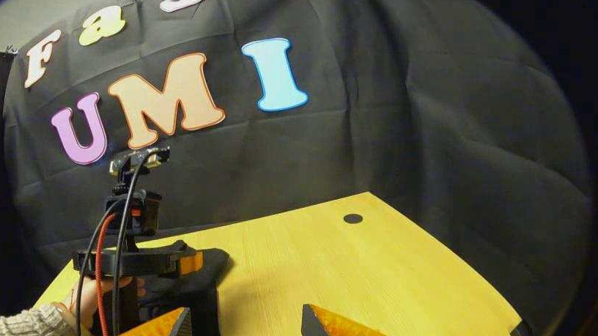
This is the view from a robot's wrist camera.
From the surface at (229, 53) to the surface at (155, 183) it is 57 cm.
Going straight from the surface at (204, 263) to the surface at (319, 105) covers 64 cm.
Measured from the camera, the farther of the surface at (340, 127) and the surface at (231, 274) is the surface at (340, 127).
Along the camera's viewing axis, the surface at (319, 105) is 79 cm out.
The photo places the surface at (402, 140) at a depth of 90 cm.
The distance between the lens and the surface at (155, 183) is 72 cm.
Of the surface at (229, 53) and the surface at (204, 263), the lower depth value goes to the surface at (204, 263).
